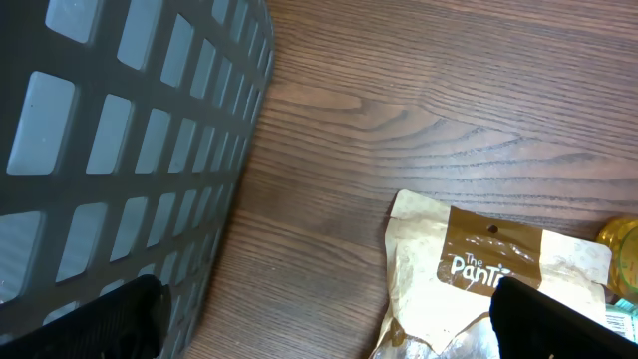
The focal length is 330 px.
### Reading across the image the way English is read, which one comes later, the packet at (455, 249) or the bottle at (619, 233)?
The bottle

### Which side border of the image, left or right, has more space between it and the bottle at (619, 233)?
Left

